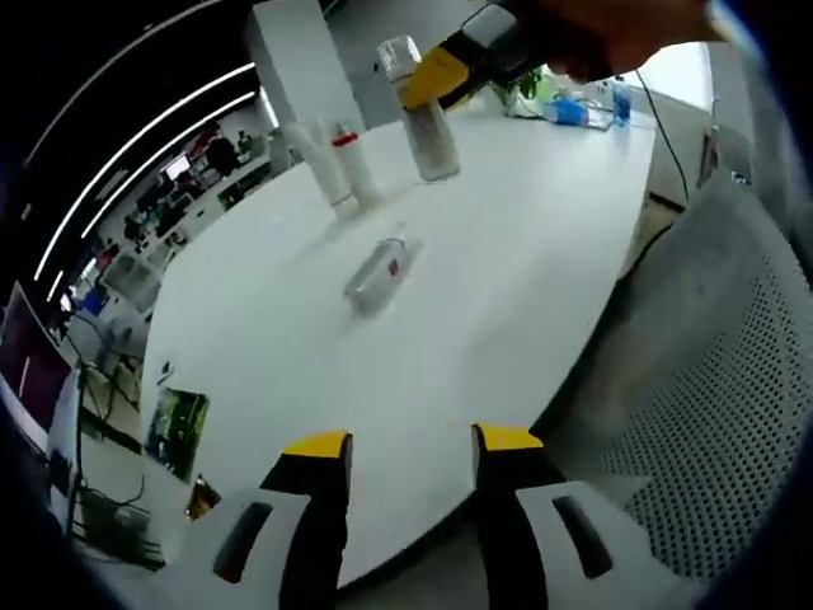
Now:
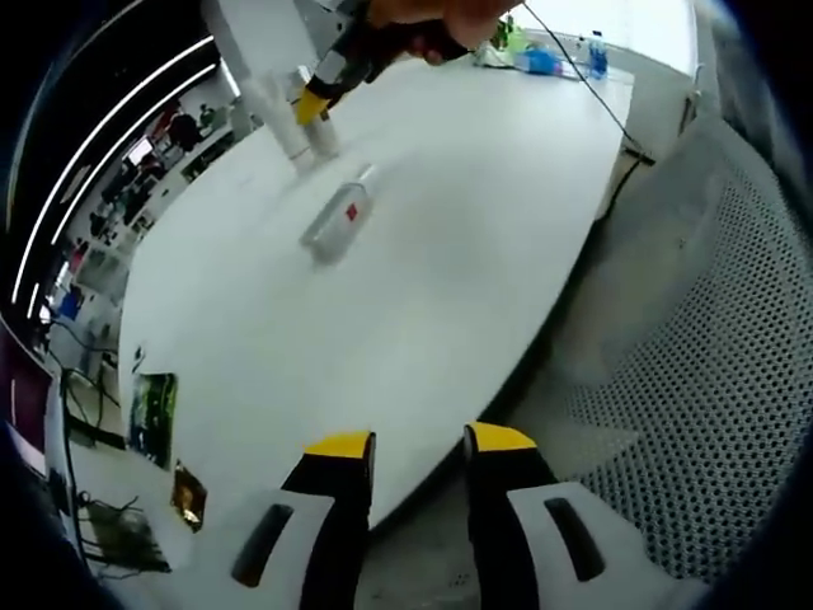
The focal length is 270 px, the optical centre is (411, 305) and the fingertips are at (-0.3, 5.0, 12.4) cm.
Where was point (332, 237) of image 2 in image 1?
[373, 289]
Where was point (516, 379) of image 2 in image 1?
[541, 425]
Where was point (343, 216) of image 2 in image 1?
[385, 271]
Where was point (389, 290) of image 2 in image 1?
[425, 346]
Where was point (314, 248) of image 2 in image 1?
[355, 299]
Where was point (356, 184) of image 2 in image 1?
[396, 240]
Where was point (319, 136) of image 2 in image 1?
[360, 186]
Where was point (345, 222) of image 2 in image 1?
[387, 277]
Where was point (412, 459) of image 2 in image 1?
[429, 502]
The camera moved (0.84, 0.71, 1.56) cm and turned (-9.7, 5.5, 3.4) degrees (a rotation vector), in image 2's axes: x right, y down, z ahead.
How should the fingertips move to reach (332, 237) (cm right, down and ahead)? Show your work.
In image 1: (373, 289)
Lens distortion: too large to triangulate
Depth by eye ≈ 23.2 cm
Right of the camera ≈ -7.2 cm
Down from the camera ≈ -6.2 cm
Offset = (right, down, depth) − fingertips = (-7.2, -6.2, 23.2) − (-0.3, 5.0, 12.4) = (-6.9, -11.2, 10.8) cm
Between the fingers? no
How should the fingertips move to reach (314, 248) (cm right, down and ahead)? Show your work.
In image 1: (355, 299)
Lens distortion: too large to triangulate
Depth by eye ≈ 22.7 cm
Right of the camera ≈ -8.7 cm
Down from the camera ≈ -5.1 cm
Offset = (right, down, depth) − fingertips = (-8.7, -5.1, 22.7) − (-0.3, 5.0, 12.4) = (-8.4, -10.1, 10.3) cm
Between the fingers? no
